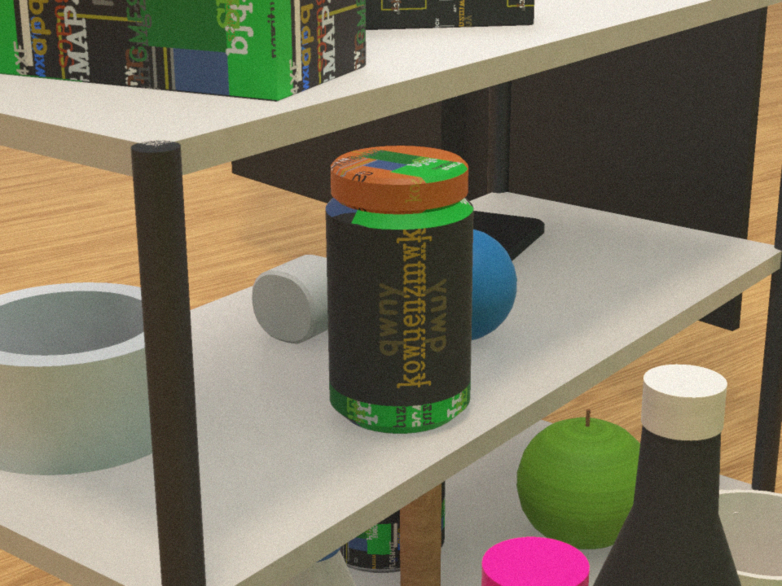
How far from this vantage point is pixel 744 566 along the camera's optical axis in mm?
752

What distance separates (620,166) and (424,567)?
0.36m

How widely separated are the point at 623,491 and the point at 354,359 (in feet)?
0.85

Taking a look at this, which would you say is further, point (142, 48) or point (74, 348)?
point (74, 348)

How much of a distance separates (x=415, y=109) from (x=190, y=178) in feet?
2.00

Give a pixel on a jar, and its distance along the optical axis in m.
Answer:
[399, 287], 0.570 m

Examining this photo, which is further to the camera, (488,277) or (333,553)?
(488,277)

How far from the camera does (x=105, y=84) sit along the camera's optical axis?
1.635ft

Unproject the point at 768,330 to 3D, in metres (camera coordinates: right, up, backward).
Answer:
(0.231, -0.023, -0.852)

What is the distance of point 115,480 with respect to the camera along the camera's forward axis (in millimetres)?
560

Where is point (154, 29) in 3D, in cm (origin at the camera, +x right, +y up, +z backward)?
(-8.2, 9.1, -48.1)

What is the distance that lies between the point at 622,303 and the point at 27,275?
74.0 cm

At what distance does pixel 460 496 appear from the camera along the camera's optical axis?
2.897 ft

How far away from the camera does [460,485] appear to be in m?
0.90

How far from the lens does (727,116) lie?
91.0 cm

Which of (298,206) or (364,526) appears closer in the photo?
(364,526)

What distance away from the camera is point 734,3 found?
0.71 m

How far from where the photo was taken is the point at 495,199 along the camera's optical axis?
3.069 feet
